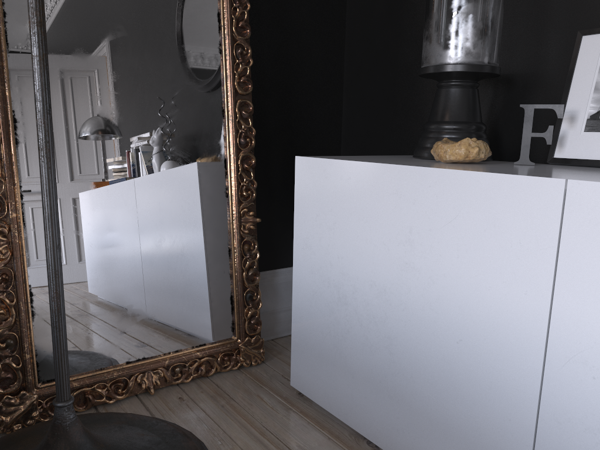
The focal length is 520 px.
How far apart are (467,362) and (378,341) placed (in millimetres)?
305

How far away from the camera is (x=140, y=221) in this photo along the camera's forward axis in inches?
73.4

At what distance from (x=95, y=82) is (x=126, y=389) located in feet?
3.53

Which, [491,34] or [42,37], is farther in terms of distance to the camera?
[491,34]

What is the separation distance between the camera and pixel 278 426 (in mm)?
1735

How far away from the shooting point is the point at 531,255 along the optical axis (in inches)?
43.3

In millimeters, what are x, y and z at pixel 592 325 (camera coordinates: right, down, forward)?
(569, 175, 1011)

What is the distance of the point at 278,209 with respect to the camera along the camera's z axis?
94.4 inches

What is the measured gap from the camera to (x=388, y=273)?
4.76 feet

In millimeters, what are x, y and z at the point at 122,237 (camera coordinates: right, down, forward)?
(-627, 8, 1832)

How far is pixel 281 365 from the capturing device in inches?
85.9

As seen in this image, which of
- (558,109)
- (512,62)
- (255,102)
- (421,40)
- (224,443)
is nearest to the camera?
(558,109)

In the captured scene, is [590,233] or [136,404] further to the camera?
[136,404]

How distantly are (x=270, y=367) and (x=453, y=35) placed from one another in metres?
1.43

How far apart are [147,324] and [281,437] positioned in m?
0.64

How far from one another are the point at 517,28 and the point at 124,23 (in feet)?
4.39

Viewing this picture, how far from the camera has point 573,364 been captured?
41.3 inches

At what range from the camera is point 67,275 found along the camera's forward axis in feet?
5.69

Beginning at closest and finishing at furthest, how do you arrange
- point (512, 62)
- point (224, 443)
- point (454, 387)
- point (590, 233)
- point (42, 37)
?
point (590, 233)
point (42, 37)
point (454, 387)
point (224, 443)
point (512, 62)

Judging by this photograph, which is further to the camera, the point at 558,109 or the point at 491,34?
the point at 491,34

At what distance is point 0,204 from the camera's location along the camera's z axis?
1.58m

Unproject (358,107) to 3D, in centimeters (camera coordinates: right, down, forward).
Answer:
(28, -60, 243)

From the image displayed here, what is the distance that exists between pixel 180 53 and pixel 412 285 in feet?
3.94
